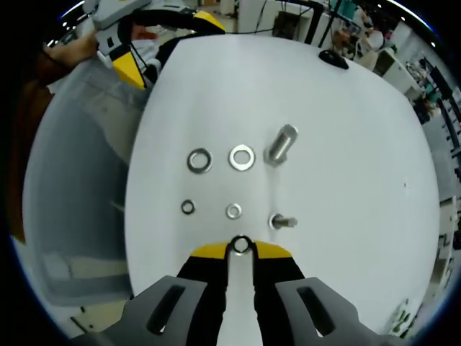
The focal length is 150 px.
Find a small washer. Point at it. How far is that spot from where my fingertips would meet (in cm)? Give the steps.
Where the fingertips would meet: pixel (240, 246), depth: about 12.5 cm
Small washer: pixel (240, 167), depth: about 19.7 cm
Forward = object depth - fingertip depth = 19.7 - 12.5 = 7.2 cm
Right of the fingertips: about 0.3 cm
Down from the fingertips: about -7.3 cm
Total distance = sqrt(forward^2 + right^2 + down^2) = sqrt(7.2^2 + 0.3^2 + (-7.3)^2) = 10.3 cm
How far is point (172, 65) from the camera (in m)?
0.263
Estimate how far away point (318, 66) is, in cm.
27.5
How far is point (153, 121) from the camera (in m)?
0.218
